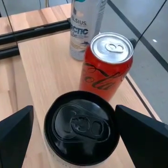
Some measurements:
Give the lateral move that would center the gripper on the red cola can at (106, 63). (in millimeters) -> Right by 43mm.
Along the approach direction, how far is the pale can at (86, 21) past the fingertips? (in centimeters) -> Approx. 17.6cm.
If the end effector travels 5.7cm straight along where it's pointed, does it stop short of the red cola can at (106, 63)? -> Yes.
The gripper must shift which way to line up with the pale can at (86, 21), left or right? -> Right.
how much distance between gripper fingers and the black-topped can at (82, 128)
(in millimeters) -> Approx. 13mm.
